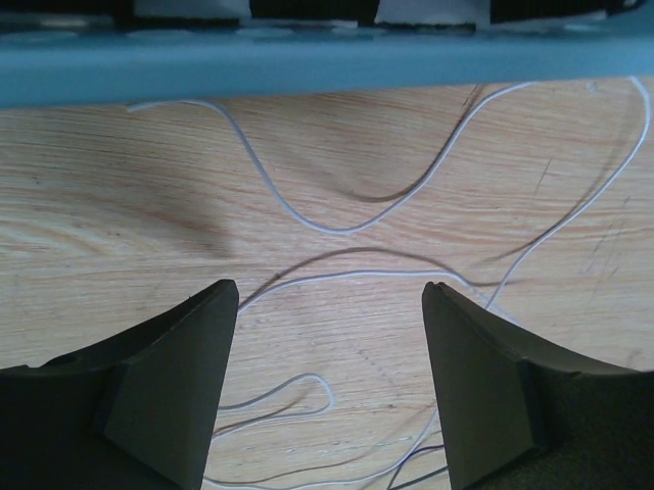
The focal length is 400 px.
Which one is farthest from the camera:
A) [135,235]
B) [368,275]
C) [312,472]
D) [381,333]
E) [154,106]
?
[312,472]

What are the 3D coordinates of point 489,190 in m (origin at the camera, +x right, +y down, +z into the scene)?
(0.071, -0.024, 0.175)

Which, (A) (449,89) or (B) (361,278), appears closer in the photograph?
(A) (449,89)

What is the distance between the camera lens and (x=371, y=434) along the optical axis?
0.835 ft

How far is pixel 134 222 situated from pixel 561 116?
6.82 inches

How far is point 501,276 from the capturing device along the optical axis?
206mm

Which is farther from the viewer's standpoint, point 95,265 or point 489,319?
point 95,265

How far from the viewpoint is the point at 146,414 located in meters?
0.08

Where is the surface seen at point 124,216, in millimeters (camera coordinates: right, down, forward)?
(-72, -10, 140)

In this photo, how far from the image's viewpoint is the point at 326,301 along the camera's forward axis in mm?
185

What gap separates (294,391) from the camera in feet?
0.70

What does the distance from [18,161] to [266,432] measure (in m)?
0.18

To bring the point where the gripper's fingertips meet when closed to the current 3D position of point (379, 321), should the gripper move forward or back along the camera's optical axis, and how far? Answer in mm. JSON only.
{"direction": "forward", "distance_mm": 51}

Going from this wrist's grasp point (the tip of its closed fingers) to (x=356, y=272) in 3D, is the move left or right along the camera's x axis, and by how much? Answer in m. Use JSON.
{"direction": "right", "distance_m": 0.019}

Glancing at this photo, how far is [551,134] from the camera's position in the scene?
0.550 ft

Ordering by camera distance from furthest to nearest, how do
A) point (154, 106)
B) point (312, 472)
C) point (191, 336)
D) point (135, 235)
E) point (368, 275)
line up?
point (312, 472) > point (368, 275) > point (135, 235) > point (154, 106) > point (191, 336)

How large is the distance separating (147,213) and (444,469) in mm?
291

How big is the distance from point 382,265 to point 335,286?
0.076ft

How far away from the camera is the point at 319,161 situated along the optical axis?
14.8cm

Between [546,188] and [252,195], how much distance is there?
13.3 cm

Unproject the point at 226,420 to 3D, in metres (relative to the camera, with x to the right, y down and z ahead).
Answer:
(-0.054, 0.093, 0.211)

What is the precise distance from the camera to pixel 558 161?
0.18m

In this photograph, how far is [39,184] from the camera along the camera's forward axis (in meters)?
0.13

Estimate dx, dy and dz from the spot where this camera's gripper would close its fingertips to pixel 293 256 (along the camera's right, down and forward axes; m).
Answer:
(-0.008, -0.013, 0.018)

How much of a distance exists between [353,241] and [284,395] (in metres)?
0.10

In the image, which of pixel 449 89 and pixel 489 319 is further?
pixel 449 89

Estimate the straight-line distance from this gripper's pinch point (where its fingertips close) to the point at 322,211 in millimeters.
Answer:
33
